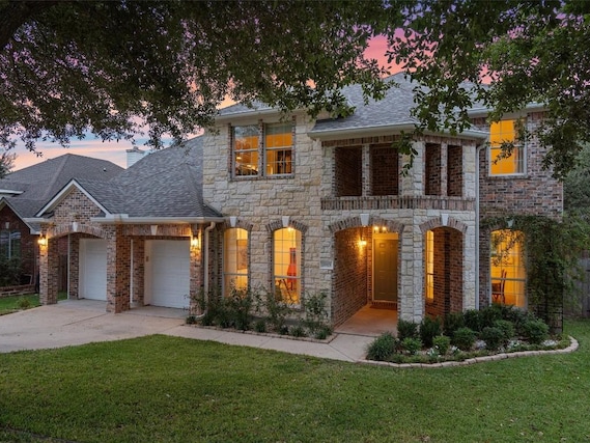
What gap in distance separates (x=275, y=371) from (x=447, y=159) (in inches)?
282

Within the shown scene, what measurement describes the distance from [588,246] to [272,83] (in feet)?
30.0

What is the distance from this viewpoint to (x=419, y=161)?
9.66 m

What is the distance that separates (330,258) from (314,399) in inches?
196

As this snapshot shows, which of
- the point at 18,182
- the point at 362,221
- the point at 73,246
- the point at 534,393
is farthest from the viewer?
the point at 18,182

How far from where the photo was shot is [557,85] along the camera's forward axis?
539 centimetres

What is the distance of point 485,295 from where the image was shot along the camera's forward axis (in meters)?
10.7

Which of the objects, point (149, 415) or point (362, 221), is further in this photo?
point (362, 221)

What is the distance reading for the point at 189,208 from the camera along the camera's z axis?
38.9 feet

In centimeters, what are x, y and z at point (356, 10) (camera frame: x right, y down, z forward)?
(74, -255, 452)

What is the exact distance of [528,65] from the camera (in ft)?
18.4

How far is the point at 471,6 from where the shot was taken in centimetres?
373

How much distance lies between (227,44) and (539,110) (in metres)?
8.76

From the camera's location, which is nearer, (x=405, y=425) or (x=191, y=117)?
(x=405, y=425)

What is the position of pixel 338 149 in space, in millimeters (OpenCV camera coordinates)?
(1256, -2054, 10736)

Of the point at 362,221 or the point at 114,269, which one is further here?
the point at 114,269

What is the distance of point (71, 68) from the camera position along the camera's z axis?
23.5 ft

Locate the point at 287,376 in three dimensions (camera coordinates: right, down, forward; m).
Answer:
(-0.13, 2.78, 6.74)

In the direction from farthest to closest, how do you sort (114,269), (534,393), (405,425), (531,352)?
(114,269), (531,352), (534,393), (405,425)

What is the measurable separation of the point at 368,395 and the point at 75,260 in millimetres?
12824

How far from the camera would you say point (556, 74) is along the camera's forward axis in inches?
193

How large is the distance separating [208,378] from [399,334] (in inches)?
177

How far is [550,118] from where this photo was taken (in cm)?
565
